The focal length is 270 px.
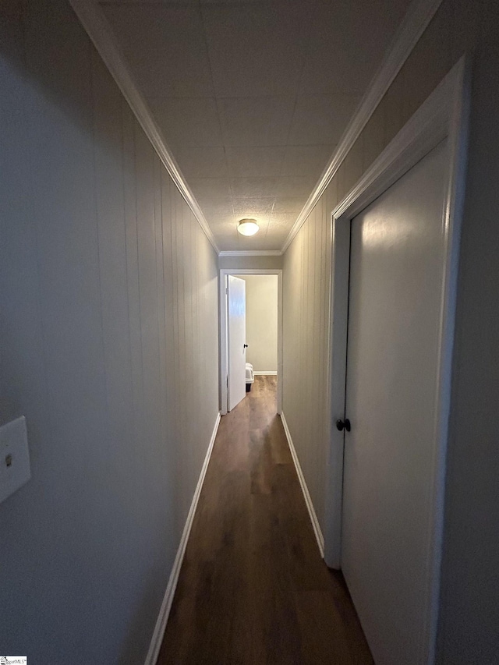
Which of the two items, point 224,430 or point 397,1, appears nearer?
point 397,1

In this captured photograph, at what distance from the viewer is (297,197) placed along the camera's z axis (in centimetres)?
191

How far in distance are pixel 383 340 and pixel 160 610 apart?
158cm

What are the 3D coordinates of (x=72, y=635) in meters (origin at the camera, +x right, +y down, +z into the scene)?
(-0.41, 0.71, 0.64)

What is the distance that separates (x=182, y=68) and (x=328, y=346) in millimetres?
1322

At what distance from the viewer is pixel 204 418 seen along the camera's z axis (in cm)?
261

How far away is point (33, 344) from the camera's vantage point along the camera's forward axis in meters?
0.53

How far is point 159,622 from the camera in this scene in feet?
4.02

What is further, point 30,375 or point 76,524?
point 76,524

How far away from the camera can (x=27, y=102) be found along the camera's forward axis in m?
0.52

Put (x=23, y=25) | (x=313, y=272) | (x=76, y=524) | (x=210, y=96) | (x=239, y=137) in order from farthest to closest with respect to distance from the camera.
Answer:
1. (x=313, y=272)
2. (x=239, y=137)
3. (x=210, y=96)
4. (x=76, y=524)
5. (x=23, y=25)

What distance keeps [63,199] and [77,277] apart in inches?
6.8

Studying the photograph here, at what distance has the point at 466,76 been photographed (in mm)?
573

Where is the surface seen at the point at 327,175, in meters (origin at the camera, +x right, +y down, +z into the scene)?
(0.44, -0.89, 1.54)

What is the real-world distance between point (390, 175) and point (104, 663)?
1.75 m

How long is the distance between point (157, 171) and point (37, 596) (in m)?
1.48

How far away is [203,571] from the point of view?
1.57 m

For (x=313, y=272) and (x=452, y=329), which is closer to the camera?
(x=452, y=329)

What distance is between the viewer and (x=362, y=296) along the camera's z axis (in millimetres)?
1279

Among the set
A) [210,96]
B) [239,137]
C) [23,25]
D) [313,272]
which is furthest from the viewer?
[313,272]

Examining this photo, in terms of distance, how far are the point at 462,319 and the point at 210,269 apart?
103 inches

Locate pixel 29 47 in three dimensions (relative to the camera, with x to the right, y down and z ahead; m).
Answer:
(-0.42, -0.55, 0.52)

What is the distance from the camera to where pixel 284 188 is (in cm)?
176
